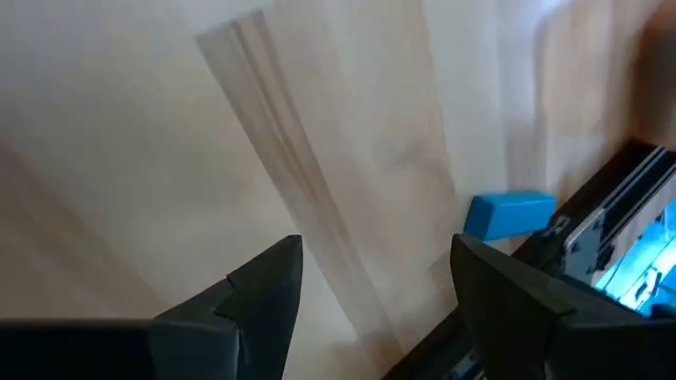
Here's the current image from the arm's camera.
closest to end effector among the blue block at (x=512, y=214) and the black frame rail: the blue block
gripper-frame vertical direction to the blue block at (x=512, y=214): down
